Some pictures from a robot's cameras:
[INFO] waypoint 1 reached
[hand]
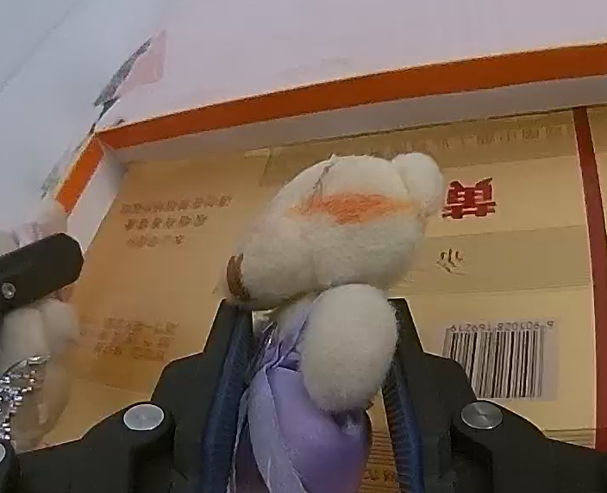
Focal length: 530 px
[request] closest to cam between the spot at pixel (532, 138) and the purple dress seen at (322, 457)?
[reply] the purple dress seen at (322, 457)
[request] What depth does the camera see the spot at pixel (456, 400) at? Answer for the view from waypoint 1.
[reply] about 0.088 m
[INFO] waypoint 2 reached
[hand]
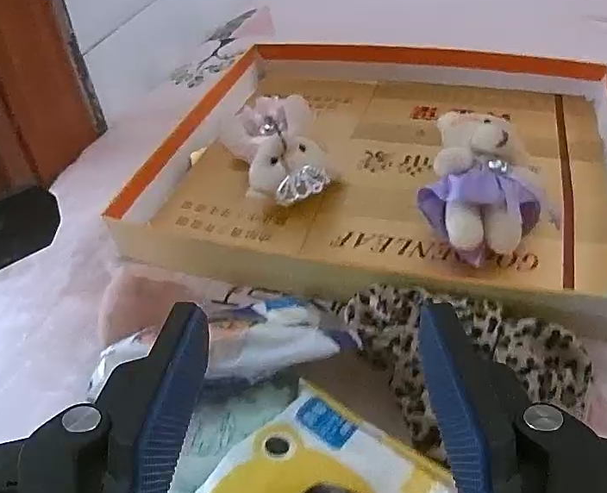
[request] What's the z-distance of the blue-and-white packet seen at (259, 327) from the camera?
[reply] about 0.207 m
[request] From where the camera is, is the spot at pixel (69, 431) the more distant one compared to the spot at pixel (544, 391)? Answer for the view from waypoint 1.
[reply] yep
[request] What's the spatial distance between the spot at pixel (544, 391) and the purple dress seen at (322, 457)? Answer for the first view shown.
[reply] about 0.083 m
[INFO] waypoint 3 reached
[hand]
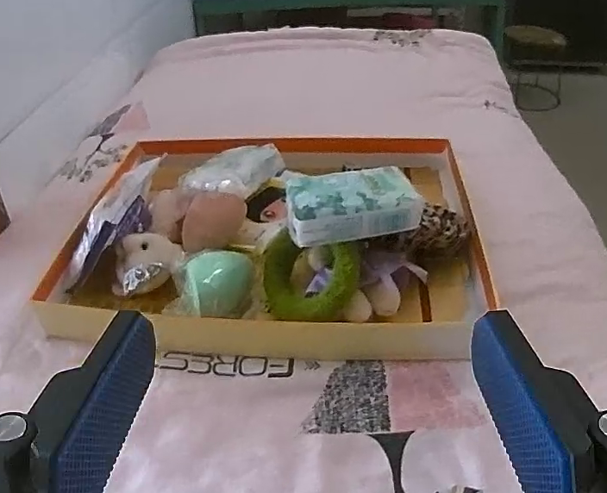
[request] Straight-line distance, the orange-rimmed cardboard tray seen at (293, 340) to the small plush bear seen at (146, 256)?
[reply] about 0.119 m
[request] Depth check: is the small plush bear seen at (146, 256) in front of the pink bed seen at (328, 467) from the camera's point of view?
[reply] nope
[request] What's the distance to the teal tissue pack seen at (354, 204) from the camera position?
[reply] about 0.307 m
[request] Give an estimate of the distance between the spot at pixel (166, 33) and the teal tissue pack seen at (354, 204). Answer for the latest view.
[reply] about 0.858 m
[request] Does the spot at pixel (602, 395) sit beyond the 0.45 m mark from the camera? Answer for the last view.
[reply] nope
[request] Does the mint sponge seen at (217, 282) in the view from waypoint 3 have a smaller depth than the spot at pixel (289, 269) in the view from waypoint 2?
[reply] nope
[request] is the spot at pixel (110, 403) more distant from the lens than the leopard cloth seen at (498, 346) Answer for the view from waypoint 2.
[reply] nope
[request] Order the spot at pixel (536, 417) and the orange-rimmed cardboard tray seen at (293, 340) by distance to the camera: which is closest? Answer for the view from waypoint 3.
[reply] the spot at pixel (536, 417)
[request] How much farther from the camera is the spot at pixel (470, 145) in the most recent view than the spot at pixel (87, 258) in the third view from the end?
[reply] 0.253 m
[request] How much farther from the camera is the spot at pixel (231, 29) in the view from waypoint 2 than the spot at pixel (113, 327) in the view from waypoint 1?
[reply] 0.331 m
